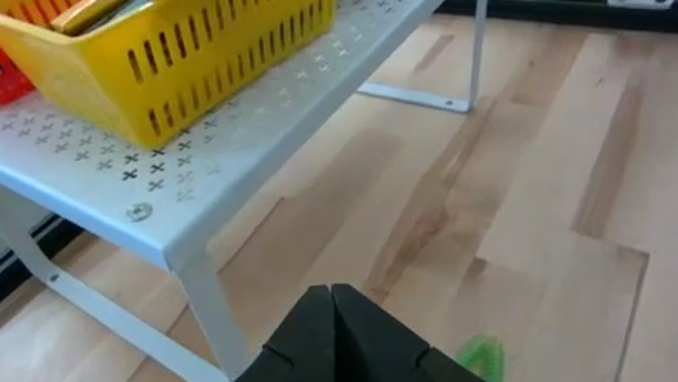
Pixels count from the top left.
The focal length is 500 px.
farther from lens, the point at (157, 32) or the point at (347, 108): point at (347, 108)
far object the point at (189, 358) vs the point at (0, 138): point at (189, 358)
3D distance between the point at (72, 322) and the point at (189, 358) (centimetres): 9.3
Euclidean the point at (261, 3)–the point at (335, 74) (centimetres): 4.4
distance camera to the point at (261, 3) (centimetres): 20.7
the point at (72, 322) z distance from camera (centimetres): 30.6
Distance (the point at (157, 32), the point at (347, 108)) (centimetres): 29.6
